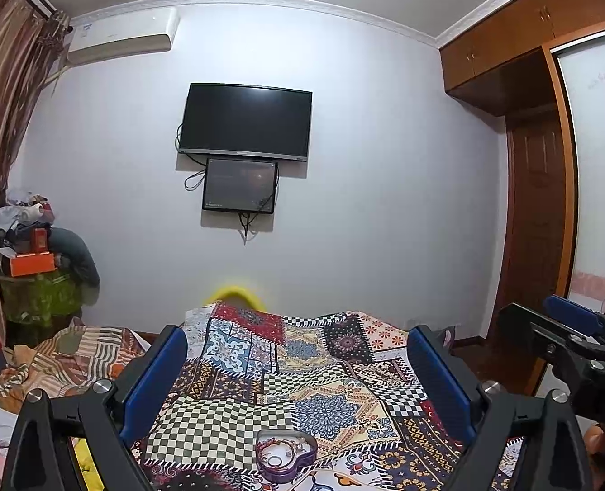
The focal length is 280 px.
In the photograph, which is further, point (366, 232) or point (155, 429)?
point (366, 232)

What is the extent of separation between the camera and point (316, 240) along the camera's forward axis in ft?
5.399

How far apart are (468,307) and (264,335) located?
6.135 feet

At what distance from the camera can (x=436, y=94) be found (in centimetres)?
171.0

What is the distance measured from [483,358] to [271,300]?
1.774 m

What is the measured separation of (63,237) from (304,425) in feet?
4.980

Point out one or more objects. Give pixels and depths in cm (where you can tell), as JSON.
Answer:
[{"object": "patchwork bedspread", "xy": [333, 394], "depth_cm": 52.4}, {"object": "dark television", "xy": [245, 121], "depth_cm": 142.6}, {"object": "wooden wardrobe", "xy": [523, 73]}, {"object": "heart-shaped purple box", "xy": [286, 455], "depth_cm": 33.7}, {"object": "smaller screen", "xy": [240, 186], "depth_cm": 145.5}, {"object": "air conditioner", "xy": [125, 34]}]

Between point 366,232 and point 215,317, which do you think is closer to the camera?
point 215,317

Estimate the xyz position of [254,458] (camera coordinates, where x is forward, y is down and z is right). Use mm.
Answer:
(351, 346, -76)

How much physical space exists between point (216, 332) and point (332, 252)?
1.052 m

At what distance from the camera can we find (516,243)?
1.738 m

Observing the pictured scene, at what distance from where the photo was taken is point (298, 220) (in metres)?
1.611

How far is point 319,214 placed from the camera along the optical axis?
1.631 m

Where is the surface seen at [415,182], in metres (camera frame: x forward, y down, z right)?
(1.735, -0.426, 0.758)

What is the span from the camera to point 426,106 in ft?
5.583

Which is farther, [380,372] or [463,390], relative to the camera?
[380,372]

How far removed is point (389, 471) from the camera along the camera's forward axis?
0.286m

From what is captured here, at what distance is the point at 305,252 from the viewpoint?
64.56 inches
